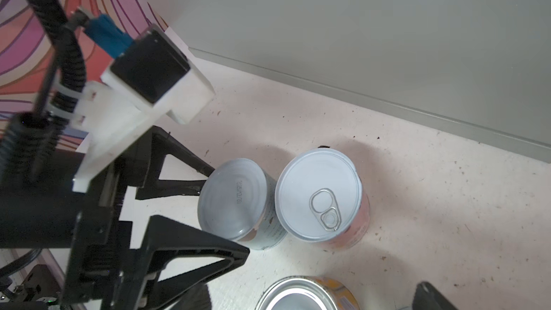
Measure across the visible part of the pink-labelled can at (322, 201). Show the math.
True size: about 7.3 cm
Edge pixels: (279, 219), (362, 185)
Size in pixels = sqrt((362 - 279)^2 + (219 - 185)^2) = 90 px
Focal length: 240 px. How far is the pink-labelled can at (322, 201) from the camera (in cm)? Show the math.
Distance = focal length * true size / size in pixels = 240 * 7.3 / 90 = 19.5 cm
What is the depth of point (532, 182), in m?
0.20
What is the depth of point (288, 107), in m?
0.33
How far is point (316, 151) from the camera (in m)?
0.21
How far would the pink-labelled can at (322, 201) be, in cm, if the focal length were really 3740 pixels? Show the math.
Distance = focal length * true size / size in pixels = 3740 * 7.3 / 90 = 303.4 cm
